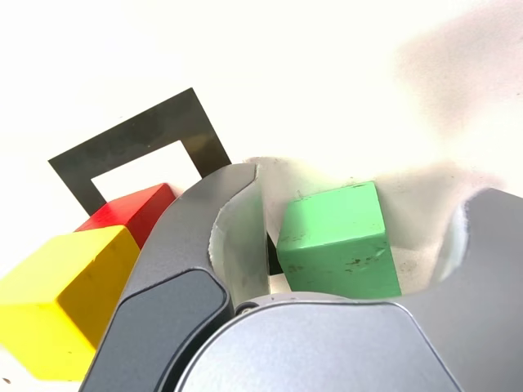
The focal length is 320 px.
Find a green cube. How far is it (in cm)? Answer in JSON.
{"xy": [333, 248], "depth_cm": 11.4}
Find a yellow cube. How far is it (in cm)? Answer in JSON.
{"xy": [59, 297], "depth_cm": 9.5}
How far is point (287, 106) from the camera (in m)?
0.132
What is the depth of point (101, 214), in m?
0.157
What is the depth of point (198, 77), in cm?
13.4
